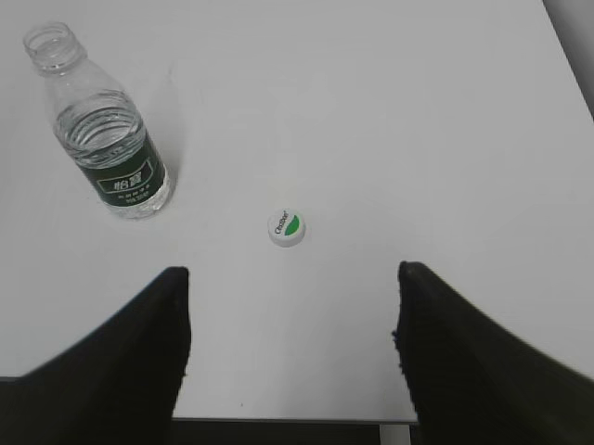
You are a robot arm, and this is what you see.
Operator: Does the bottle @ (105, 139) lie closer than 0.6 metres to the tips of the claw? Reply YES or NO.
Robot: YES
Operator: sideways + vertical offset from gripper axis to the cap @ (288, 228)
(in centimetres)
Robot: 0.1 centimetres left, then 9.7 centimetres down
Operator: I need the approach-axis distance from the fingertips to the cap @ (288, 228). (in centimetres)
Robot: 23.0 centimetres
